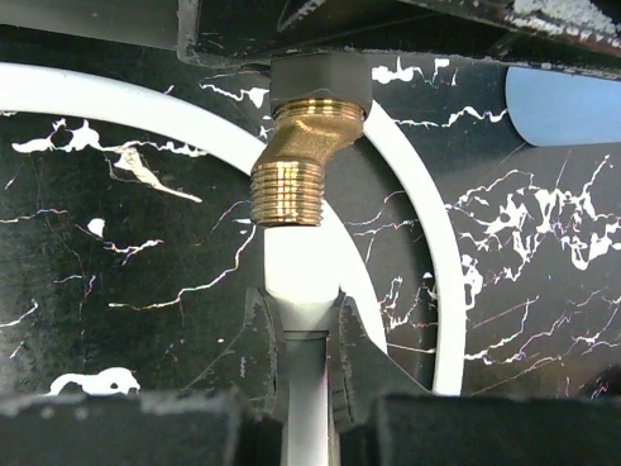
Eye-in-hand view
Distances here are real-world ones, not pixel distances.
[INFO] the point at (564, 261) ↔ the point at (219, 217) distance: 9.5 in
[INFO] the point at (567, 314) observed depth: 12.7 in
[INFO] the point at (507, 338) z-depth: 11.4 in
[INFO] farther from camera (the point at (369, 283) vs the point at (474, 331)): The point at (474, 331)
